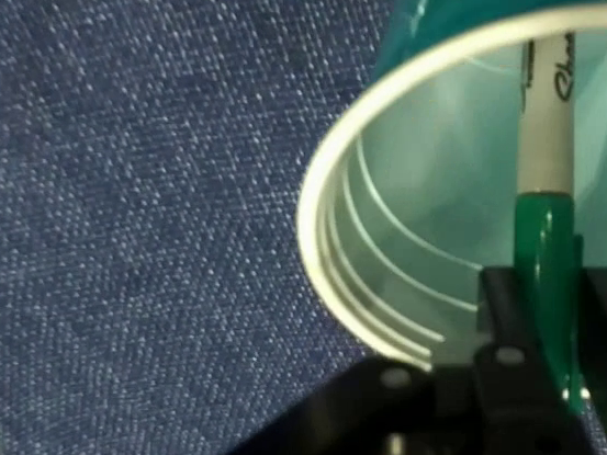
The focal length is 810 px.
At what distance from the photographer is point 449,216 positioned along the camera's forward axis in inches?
7.81

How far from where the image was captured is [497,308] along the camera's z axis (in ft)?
0.475

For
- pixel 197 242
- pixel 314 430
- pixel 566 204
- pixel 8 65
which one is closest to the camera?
pixel 314 430

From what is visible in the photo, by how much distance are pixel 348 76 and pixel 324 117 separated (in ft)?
0.059

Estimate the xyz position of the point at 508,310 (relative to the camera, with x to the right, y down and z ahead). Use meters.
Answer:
(0.037, 0.015, 0.143)

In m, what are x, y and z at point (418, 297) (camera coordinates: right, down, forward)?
(0.028, 0.017, 0.190)

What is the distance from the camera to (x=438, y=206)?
0.651 feet

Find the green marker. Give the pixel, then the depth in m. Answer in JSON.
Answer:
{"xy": [544, 231], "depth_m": 0.155}

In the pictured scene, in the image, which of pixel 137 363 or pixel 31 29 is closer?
pixel 31 29

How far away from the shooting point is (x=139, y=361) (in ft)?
1.168

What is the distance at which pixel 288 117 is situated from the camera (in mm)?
275

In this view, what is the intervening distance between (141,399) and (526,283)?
0.827 ft

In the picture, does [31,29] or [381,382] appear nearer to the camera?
[381,382]

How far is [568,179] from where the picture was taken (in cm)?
15.9

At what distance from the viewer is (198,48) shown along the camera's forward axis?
0.268 metres

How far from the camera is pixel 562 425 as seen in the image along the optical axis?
9.8 centimetres

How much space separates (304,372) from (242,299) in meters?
0.043

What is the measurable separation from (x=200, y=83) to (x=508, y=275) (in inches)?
5.93
